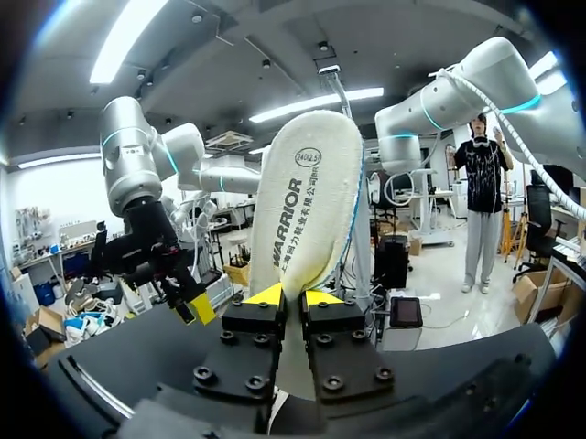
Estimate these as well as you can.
At what distance from the camera does the point at column 439, row 183 appear (feet)?
15.2 feet
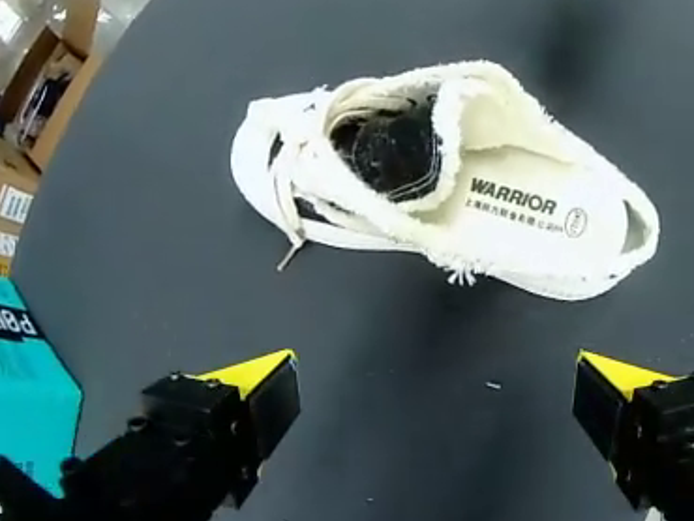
At what distance from the camera does the point at column 612, row 497 appear (feet)?
0.6 feet
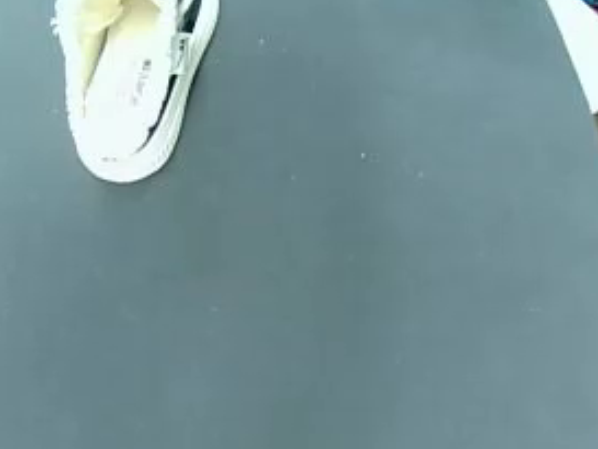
At what distance from the camera does the point at column 454, row 412 appear (feet)?
1.0 feet
